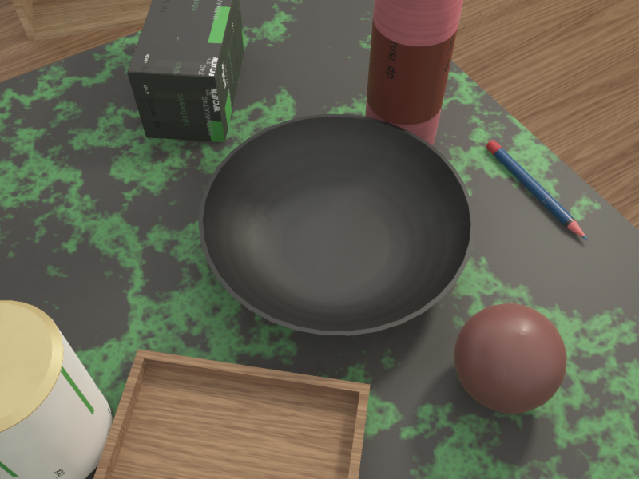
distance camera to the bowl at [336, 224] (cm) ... 51.6
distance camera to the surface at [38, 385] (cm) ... 33.0
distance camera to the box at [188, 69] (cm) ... 51.5
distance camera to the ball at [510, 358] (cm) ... 39.0
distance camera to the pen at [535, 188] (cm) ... 53.1
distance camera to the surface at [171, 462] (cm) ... 41.5
